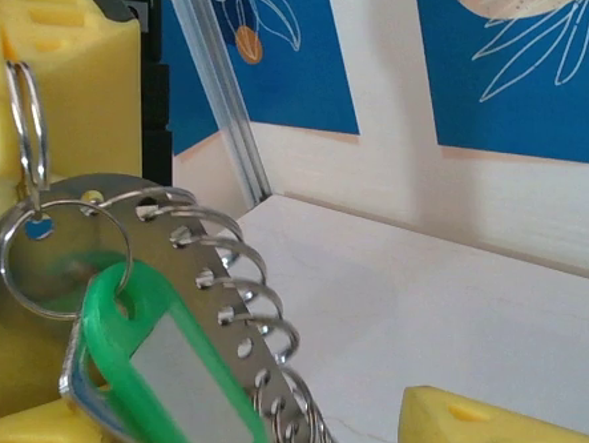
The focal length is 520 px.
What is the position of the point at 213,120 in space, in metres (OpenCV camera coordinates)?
(-0.141, -0.175, 0.900)

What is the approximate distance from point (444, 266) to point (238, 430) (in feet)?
1.96

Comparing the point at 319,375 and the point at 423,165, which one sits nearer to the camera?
the point at 319,375

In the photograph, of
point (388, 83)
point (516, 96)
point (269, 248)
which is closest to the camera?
point (516, 96)

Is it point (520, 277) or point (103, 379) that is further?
point (520, 277)

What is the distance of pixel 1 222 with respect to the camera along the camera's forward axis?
0.241 feet

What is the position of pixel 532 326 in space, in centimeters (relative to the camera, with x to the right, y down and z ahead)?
(23.9, 10.6, 53.6)

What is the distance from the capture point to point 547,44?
490mm

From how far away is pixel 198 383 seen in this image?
0.266 ft

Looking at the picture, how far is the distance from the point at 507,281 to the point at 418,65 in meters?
0.26

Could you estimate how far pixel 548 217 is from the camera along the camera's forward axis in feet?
1.93

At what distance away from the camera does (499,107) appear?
559 mm

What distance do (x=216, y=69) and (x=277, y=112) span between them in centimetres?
12.7

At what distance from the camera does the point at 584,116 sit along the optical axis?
502 millimetres

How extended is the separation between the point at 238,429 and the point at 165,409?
17 millimetres

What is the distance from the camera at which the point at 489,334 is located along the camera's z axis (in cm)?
54.2

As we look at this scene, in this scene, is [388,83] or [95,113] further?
[388,83]

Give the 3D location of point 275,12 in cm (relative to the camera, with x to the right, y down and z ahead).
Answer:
(-2.6, -28.8, 71.9)

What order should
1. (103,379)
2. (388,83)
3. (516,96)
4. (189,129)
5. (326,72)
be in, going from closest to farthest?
(103,379) → (516,96) → (388,83) → (326,72) → (189,129)

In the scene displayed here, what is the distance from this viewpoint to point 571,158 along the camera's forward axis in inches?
21.02

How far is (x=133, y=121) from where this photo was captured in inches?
3.84

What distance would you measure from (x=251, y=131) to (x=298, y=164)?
0.373 feet

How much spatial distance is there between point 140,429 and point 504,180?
23.45 inches
